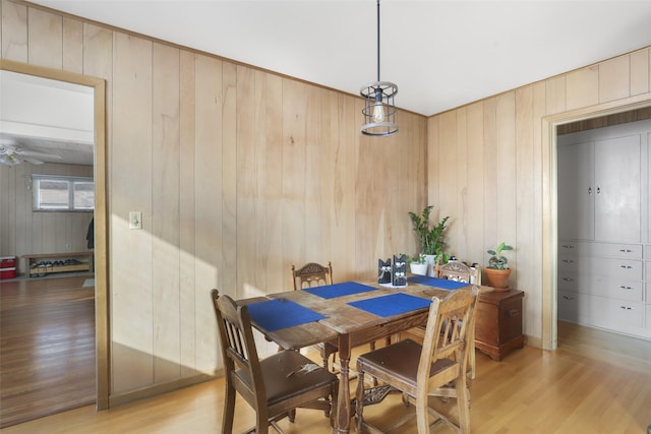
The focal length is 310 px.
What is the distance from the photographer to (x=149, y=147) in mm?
2232

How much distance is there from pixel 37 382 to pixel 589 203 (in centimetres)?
567

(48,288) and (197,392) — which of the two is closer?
(197,392)

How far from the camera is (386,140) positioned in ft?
11.8

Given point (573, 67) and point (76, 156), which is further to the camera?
point (76, 156)

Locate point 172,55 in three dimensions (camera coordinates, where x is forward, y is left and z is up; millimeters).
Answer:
(2314, 1156, 1221)

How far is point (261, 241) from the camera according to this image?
8.89 feet

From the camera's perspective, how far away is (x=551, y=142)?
2.97 m

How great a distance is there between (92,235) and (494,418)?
8047 mm

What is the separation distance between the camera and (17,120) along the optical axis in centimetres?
345

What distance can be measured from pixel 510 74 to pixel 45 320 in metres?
5.92

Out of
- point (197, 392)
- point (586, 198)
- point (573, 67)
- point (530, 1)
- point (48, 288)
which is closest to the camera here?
point (530, 1)

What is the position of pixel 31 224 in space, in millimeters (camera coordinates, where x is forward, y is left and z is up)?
(6621, 6362, -154)

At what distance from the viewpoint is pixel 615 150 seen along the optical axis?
11.1 ft

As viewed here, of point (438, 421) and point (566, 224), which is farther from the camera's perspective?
point (566, 224)

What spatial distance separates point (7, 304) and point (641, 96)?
25.4 ft

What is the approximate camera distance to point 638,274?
3.22 m

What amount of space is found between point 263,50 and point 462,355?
2499 millimetres

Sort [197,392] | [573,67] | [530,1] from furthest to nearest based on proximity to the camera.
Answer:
[573,67]
[197,392]
[530,1]

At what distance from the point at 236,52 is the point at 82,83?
1.07m

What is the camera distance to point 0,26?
1809 millimetres

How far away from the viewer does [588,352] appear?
113 inches

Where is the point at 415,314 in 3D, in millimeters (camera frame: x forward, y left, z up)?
(1758, -516, -560)
